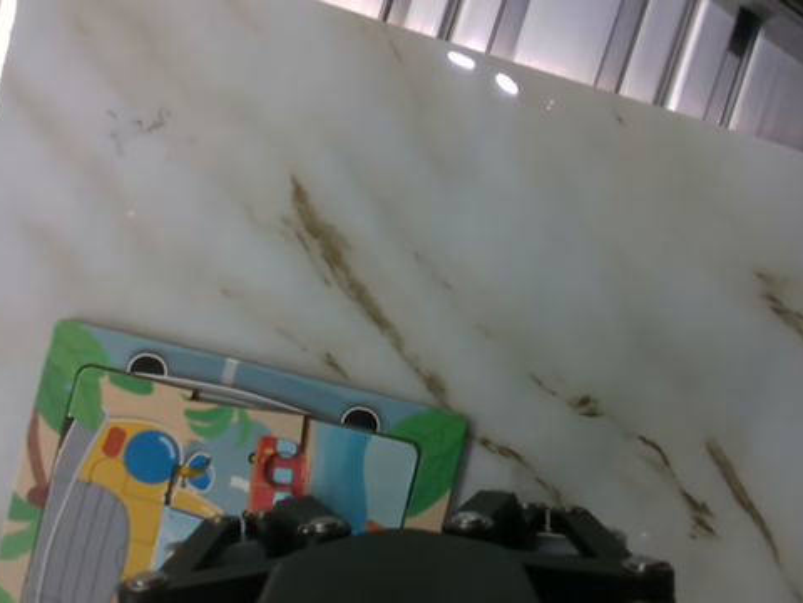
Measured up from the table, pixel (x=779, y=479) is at 0 cm.
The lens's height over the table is 27 cm.
